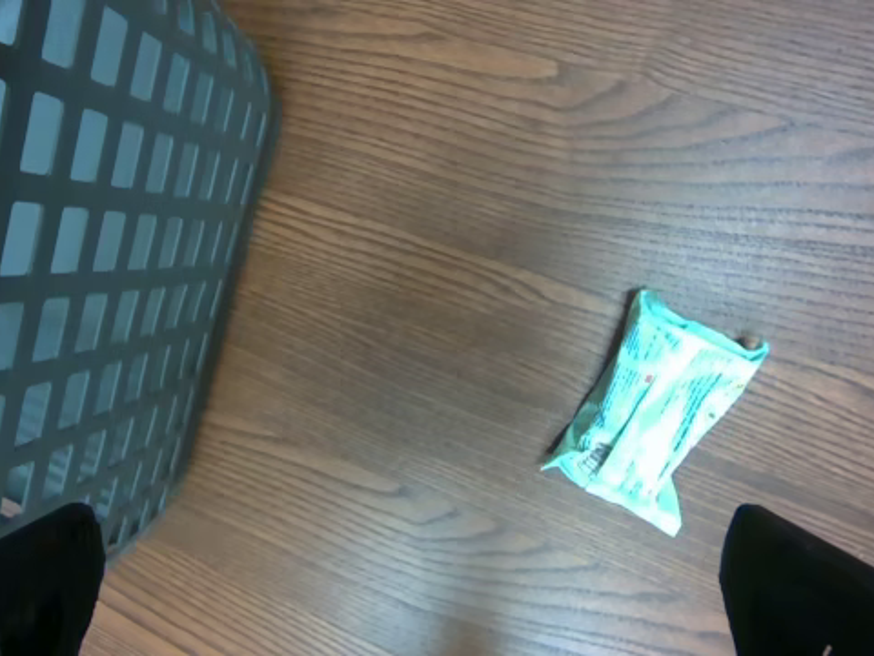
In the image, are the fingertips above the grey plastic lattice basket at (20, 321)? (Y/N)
N
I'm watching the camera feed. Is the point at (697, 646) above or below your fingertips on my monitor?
below
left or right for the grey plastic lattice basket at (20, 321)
left
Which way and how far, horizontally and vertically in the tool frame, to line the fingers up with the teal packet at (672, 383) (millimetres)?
right 157 mm, down 106 mm
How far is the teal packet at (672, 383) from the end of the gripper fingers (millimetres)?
approx. 292 mm
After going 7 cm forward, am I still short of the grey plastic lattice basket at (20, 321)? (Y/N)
Y
